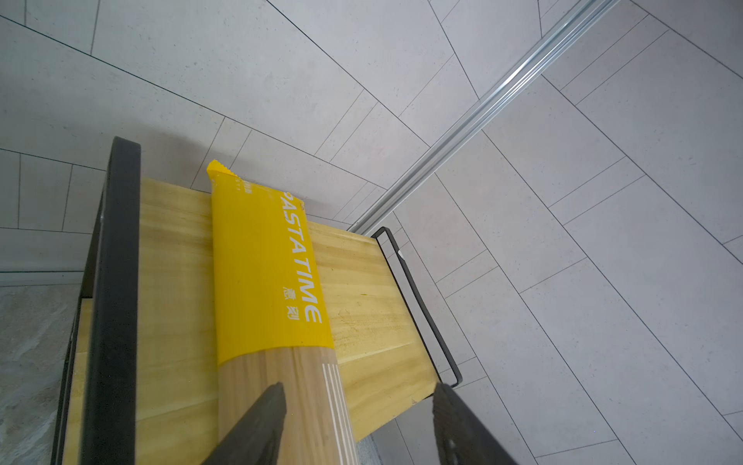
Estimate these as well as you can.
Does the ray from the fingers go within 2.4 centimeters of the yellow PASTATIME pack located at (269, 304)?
No.
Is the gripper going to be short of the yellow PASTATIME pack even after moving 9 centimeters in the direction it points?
No.
